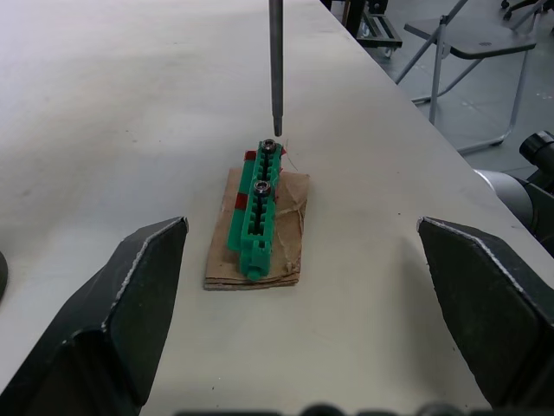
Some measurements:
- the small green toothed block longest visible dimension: 1.7 inches
